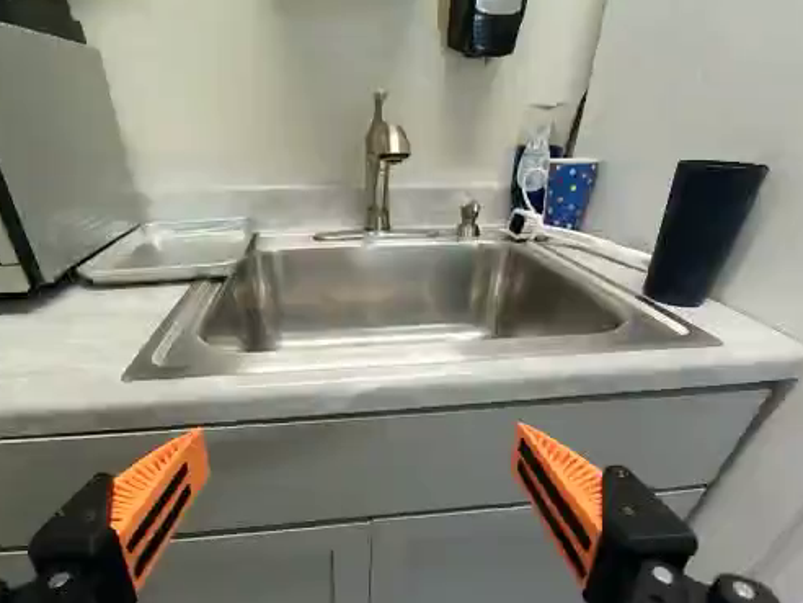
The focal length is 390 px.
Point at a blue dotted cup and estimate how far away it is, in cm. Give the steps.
Position in the image: (570, 193)
Edges: (548, 188), (589, 195)
Size in the image = sqrt((589 - 548)^2 + (195 - 188)^2) = 42 px
Real size ≈ 7.9 cm
Depth = focal length * real size / size in the image = 390 * 7.9 / 42 = 73.4 cm
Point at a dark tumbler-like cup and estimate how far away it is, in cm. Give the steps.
Position in the image: (699, 237)
Edges: (682, 306), (723, 163)
Size in the image = sqrt((723 - 682)^2 + (306 - 163)^2) = 149 px
Real size ≈ 17.0 cm
Depth = focal length * real size / size in the image = 390 * 17.0 / 149 = 44.5 cm
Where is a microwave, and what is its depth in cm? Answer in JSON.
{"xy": [44, 138], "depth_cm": 50.6}
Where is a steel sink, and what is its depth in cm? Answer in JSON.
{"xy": [382, 293], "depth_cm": 80.8}
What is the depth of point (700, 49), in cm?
51.6
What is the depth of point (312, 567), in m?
0.495
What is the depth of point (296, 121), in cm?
78.4
